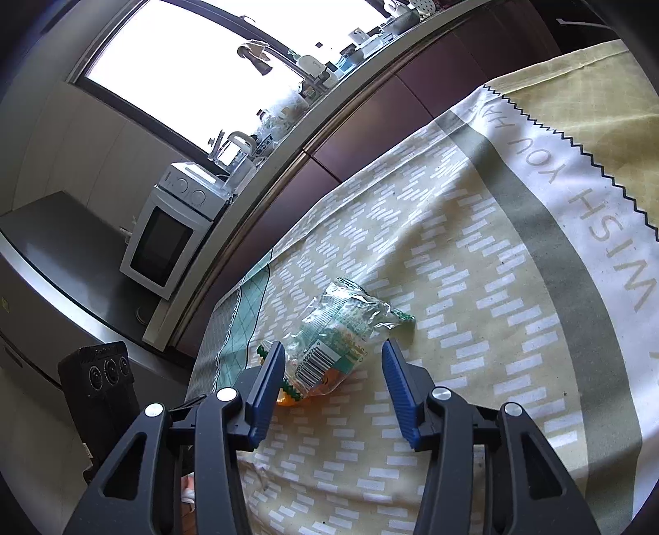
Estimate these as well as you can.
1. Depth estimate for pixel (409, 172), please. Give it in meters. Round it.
~0.20 m
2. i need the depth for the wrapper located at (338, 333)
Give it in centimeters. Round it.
~13 cm
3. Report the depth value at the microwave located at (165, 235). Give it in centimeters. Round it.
~71 cm
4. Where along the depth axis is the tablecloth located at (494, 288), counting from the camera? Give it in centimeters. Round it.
~10 cm
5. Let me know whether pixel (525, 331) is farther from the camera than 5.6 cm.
yes
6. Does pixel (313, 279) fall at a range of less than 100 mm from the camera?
no
